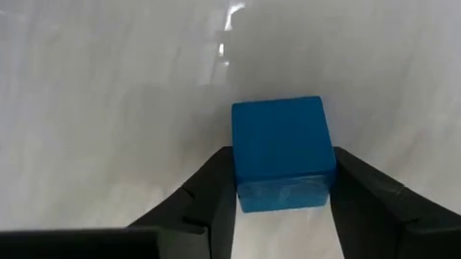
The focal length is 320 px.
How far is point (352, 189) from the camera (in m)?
0.084
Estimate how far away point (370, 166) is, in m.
0.090
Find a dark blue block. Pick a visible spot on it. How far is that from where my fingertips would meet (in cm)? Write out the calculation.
Where the fingertips would meet: pixel (289, 165), depth ≈ 10.9 cm
Dark blue block: pixel (285, 162), depth ≈ 9.5 cm
Ahead = object depth - fingertip depth = 9.5 - 10.9 = -1.4 cm
Right of the fingertips ≈ -0.3 cm
Down from the fingertips ≈ -0.3 cm
Straight-line distance = √(ahead² + right² + down²) = √((-1.4)² + (-0.3)² + (-0.3)²) = 1.5 cm
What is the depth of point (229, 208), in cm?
7.6
